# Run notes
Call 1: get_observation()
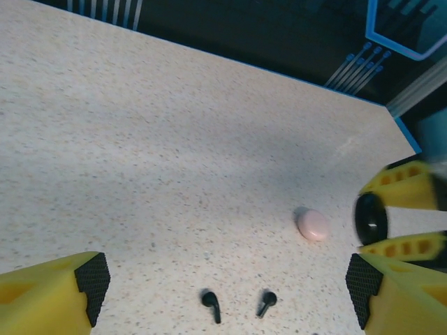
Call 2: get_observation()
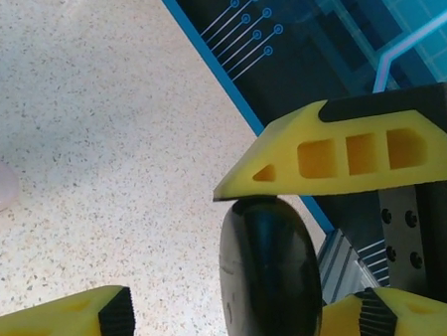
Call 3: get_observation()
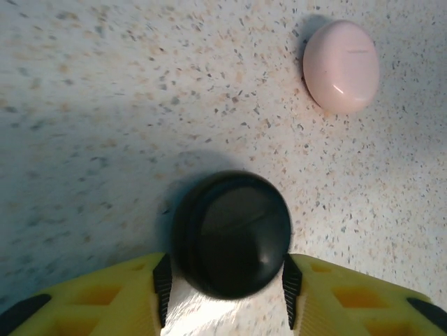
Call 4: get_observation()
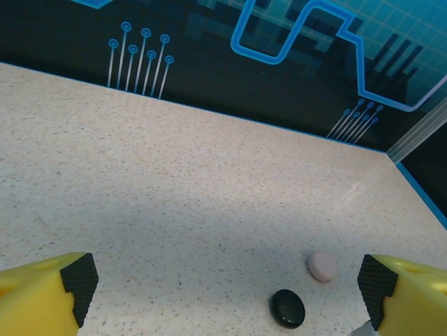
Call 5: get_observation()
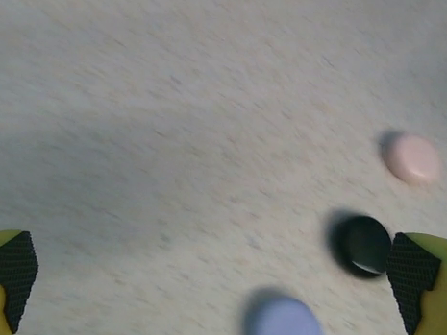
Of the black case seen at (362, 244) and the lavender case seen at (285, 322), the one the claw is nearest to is the lavender case.
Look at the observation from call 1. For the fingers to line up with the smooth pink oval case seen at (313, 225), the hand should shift 0.125 metres right.
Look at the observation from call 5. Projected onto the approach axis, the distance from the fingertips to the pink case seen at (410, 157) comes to 0.213 metres.
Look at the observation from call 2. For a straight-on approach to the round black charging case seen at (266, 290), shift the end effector 0.005 metres right and 0.005 metres up.
